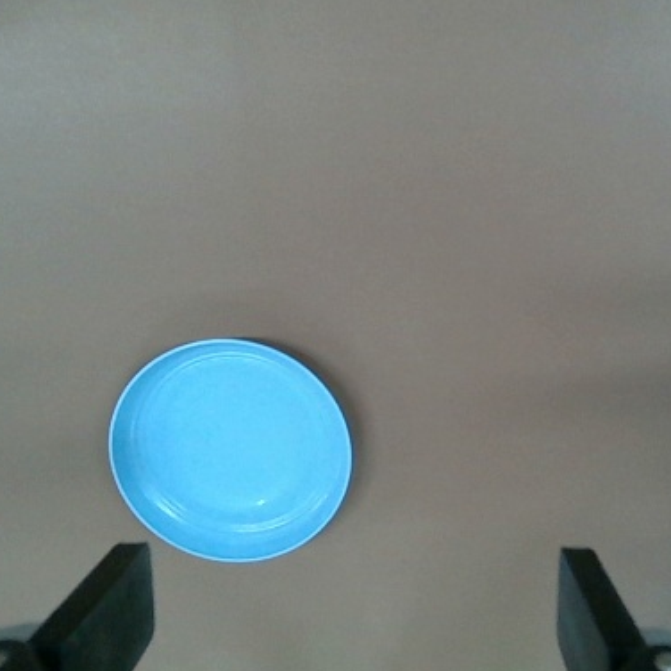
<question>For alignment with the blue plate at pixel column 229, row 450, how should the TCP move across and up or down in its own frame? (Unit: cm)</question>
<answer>13.6 centimetres to the left / 10.5 centimetres down</answer>
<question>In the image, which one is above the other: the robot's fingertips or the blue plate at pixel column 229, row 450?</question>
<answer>the blue plate at pixel column 229, row 450</answer>
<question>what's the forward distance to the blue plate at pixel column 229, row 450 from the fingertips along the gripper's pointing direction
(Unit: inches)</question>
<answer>16.2 inches</answer>
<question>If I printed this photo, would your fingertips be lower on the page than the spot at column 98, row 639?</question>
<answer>no</answer>
